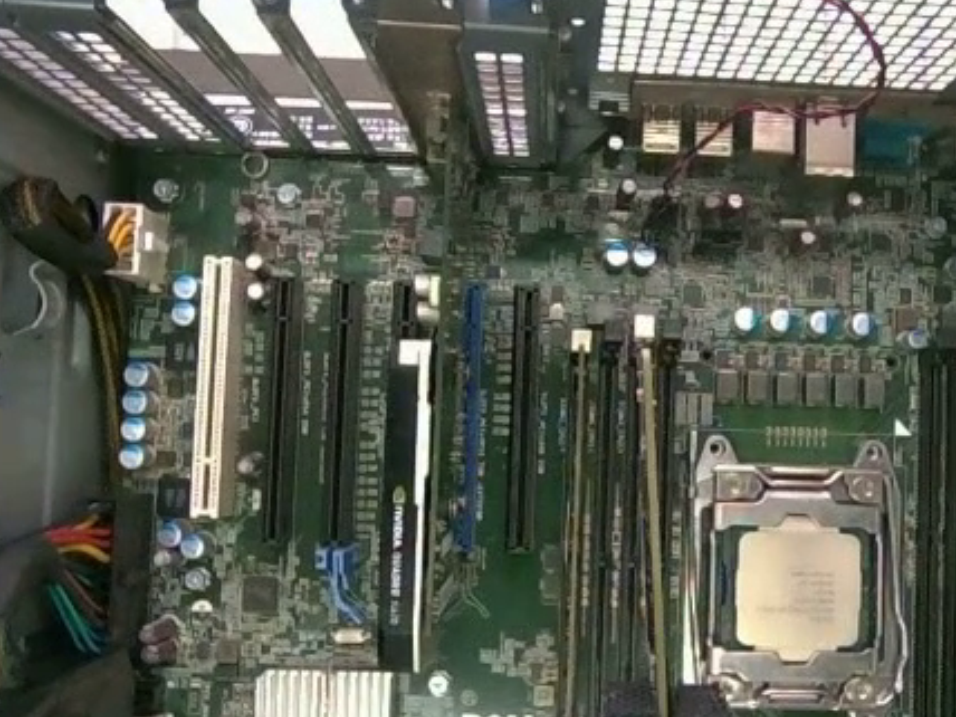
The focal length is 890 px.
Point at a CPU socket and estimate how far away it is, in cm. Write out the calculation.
Pixel: (796, 624)
Opposite edges: (791, 708), (802, 467)
Size in pixels = √((802 - 791)² + (708 - 467)²) = 241 px
Actual size ≈ 8.3 cm
Depth = focal length × actual size / size in pixels = 890 × 8.3 / 241 = 30.7 cm
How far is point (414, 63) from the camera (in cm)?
22.2
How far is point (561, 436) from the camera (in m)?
0.305
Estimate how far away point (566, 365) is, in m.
0.307
